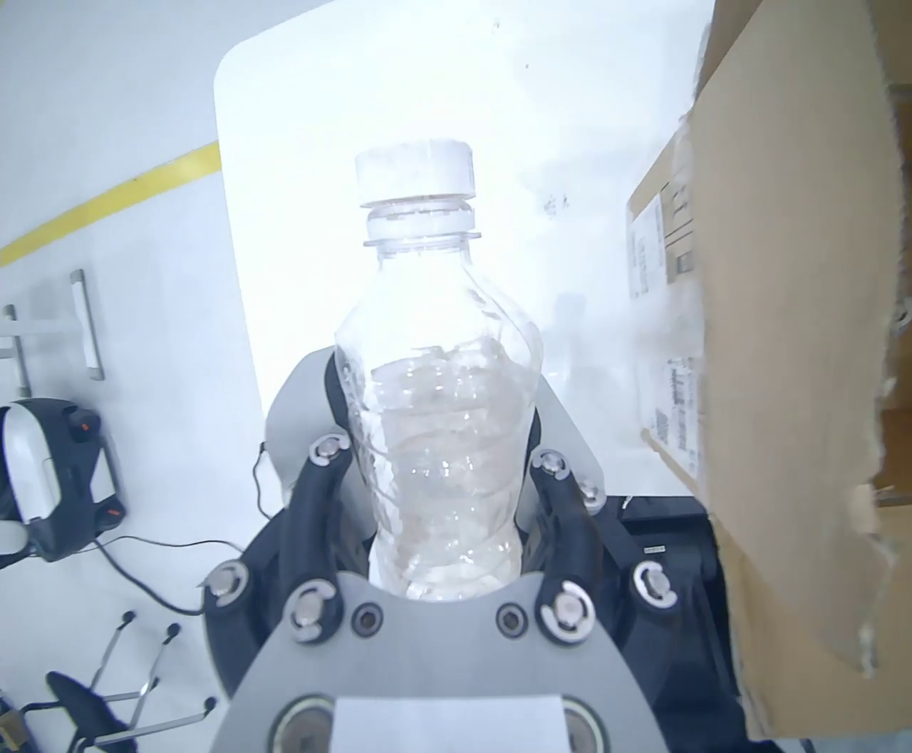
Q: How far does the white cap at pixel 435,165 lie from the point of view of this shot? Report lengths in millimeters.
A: 85mm.
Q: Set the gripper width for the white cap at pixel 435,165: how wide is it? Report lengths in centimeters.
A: About 1.4cm.
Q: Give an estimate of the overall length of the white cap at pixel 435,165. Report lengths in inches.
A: I'd put the white cap at pixel 435,165 at 1.2in.
